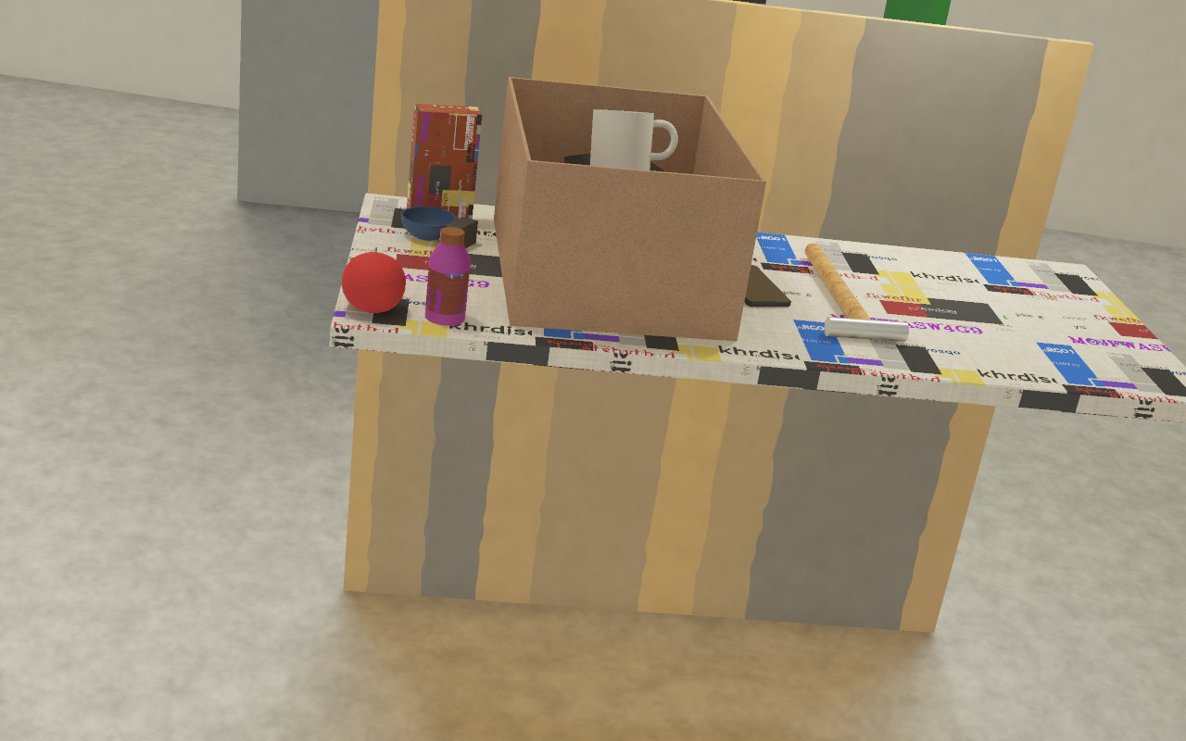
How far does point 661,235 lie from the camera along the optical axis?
182.8 cm

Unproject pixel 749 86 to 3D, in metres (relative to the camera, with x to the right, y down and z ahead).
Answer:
(0.262, -0.476, 2.435)

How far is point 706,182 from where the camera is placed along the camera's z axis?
1.803 metres

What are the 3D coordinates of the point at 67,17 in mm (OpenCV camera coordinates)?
(-1998, -1343, 5518)

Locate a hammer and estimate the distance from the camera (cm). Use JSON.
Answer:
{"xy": [851, 307], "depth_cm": 200.7}

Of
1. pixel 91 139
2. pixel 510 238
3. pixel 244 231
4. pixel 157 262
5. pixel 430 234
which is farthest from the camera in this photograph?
pixel 91 139

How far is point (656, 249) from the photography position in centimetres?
183.5

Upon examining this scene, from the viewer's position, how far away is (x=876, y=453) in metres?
2.757

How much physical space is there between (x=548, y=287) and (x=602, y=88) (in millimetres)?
438

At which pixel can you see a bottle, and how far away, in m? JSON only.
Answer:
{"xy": [447, 279], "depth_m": 1.807}

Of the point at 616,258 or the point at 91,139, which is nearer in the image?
the point at 616,258

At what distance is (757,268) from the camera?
2.140m

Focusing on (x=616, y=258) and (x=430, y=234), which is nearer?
(x=616, y=258)

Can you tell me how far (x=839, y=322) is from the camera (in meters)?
1.946

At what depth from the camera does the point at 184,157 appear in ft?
16.449

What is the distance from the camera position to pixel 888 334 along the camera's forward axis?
1.957 m

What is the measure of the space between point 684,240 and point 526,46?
0.699 metres

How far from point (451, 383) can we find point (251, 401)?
1004mm

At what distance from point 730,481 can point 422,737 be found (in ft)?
2.467
